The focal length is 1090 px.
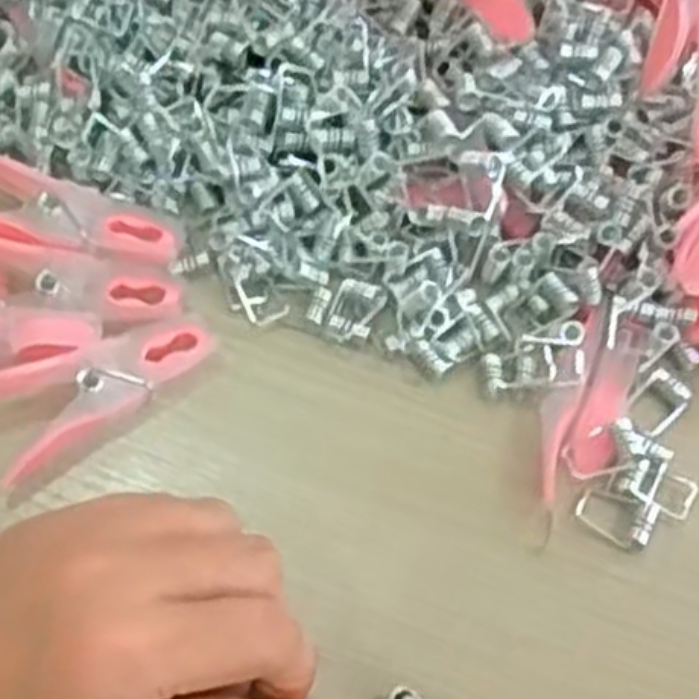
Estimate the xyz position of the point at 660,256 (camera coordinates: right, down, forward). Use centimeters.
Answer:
(9.9, -2.9, 36.2)

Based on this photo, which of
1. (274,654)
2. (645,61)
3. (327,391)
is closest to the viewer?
(274,654)

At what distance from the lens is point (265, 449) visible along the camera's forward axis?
334 millimetres

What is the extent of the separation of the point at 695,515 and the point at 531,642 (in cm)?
6.6

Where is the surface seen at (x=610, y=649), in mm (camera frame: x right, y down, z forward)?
(74, 85, 312)

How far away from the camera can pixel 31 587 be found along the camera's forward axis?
251 mm

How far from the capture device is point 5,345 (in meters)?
0.323

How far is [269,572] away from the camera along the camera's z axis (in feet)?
0.891

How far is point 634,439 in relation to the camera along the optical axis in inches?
13.12

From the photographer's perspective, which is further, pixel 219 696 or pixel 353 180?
pixel 353 180

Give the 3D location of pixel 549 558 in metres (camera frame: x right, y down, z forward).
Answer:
(0.059, 0.062, 0.325)

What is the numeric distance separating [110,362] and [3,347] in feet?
0.105

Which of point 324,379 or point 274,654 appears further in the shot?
point 324,379

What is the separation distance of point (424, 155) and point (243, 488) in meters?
0.127

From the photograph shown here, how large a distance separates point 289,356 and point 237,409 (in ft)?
0.083

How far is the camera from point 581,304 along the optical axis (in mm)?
360

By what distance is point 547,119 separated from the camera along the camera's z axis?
37.4 centimetres

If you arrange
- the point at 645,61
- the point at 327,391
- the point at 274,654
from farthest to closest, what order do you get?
the point at 645,61, the point at 327,391, the point at 274,654

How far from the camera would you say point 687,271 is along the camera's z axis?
352 mm

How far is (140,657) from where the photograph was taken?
23.8 centimetres

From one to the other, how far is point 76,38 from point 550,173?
0.168 m

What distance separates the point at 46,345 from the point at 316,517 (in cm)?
9.6
